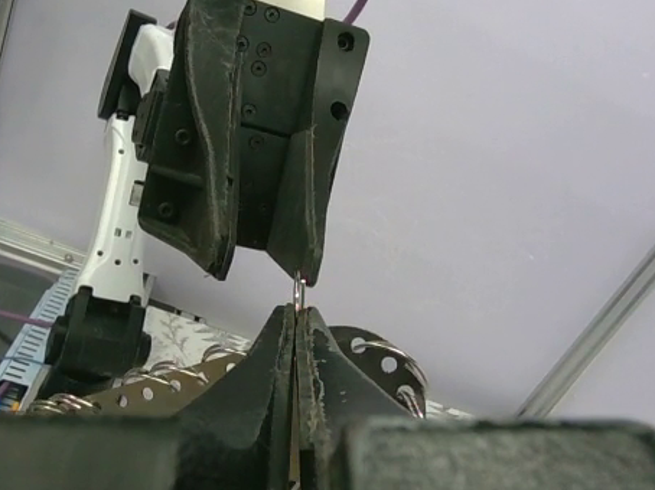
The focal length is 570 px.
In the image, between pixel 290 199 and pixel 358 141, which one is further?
pixel 358 141

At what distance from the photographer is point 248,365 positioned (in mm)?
103

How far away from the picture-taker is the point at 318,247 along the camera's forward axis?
174 millimetres

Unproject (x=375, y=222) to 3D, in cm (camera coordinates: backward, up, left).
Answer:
(-86.3, 3.4, -7.2)

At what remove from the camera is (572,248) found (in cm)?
92.3

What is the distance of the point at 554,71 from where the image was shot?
2.595 feet

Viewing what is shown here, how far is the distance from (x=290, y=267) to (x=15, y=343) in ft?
1.850

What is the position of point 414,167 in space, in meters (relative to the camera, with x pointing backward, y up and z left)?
(-0.832, 0.112, -0.126)

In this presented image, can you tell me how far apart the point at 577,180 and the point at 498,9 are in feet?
0.952

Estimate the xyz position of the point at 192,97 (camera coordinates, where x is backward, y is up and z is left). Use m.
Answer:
(-0.195, 0.051, 0.047)

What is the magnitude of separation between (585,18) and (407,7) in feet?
0.794

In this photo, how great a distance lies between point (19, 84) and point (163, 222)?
63.1 centimetres

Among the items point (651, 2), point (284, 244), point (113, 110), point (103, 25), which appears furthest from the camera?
point (651, 2)

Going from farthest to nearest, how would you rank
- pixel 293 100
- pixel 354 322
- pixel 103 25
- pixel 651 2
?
pixel 354 322 > pixel 651 2 > pixel 103 25 > pixel 293 100

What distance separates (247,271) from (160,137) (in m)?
0.663

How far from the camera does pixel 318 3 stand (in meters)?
0.245

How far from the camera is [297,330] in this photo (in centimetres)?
12.7

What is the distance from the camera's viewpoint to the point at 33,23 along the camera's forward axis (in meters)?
0.684

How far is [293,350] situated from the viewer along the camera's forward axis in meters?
0.113

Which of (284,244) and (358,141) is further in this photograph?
(358,141)

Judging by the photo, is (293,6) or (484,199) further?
(484,199)

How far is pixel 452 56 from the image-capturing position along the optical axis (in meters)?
0.766

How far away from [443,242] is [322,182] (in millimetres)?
722
